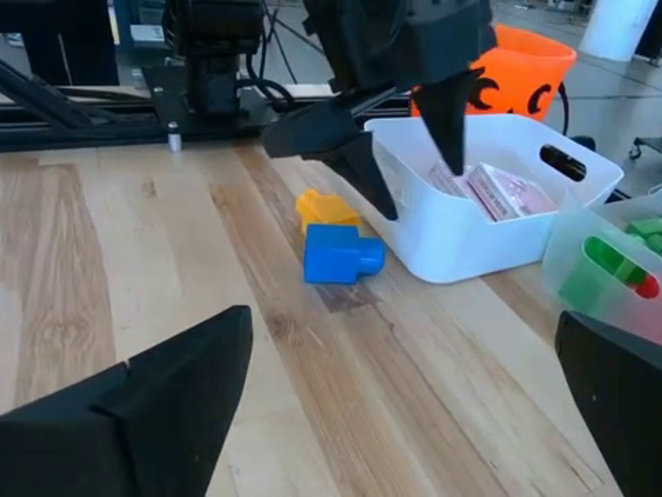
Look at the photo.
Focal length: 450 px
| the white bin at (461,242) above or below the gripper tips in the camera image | above |
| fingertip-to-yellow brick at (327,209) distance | 26 cm |
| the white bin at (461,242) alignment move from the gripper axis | 6 cm to the right, 5 cm down |
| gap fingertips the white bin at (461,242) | 23 cm |
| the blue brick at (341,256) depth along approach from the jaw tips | 20 cm |
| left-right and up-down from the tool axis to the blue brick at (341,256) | 3 cm to the left, 6 cm down |
